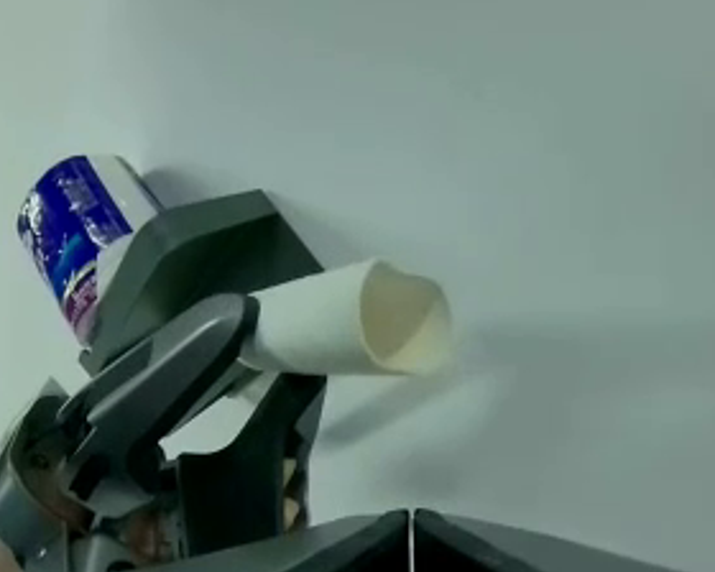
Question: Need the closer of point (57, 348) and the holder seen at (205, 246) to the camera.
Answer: The holder seen at (205, 246)

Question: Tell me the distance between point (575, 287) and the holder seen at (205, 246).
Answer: About 21.2cm

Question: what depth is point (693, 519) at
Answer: About 19.7cm

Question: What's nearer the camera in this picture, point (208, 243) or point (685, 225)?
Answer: Point (685, 225)

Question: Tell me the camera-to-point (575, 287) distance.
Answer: About 19.4cm

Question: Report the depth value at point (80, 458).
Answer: About 14.2cm

